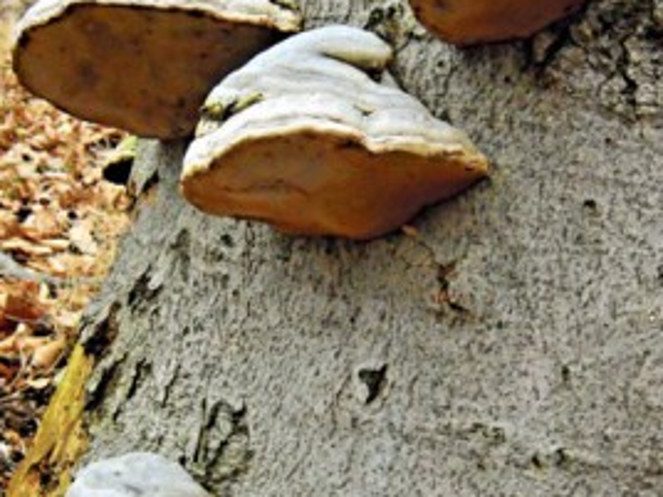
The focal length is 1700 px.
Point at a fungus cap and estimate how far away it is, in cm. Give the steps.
Location: (322, 142)
Edges: (196, 134), (483, 157)
Apparent size = √((483 - 196)² + (157 - 134)²) = 288 px
True size ≈ 18.0 cm
Distance = focal length · true size / apparent size = 1700 · 18.0 / 288 = 106.2 cm
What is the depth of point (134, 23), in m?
1.14
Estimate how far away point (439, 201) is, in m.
1.11
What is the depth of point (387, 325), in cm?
112.8
